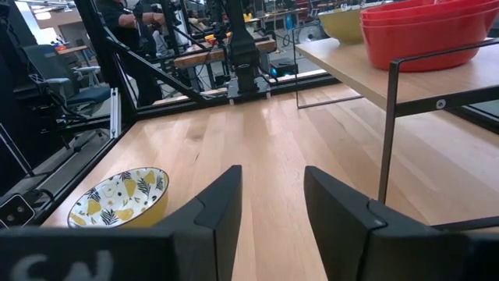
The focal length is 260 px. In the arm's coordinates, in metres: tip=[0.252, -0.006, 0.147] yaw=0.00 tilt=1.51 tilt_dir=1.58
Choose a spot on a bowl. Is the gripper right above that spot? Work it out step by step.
Bowl: pixel (123, 203)
Where the gripper would land: below the picture
Offset right in the picture: about -0.219 m
Offset up in the picture: about 0.204 m
Picture right, in the arm's axes = (cos(yaw), sin(yaw)) = (cos(0.00), sin(0.00)) = (1.000, 0.000)
Picture up, in the arm's axes = (-sin(yaw), cos(yaw)) = (0.000, 1.000)
Move = offset right * picture right + offset up * picture up = -0.219 * (1.000, 0.000) + 0.204 * (0.000, 1.000) = (-0.219, 0.204) m
New position = tip + move = (0.252, -0.006) + (-0.219, 0.204) = (0.033, 0.198) m
Distance to move = sqrt((-0.219)^2 + 0.204^2) = 0.299 m
Lined up (within 0.02 m)? 0.299 >= 0.02, so no
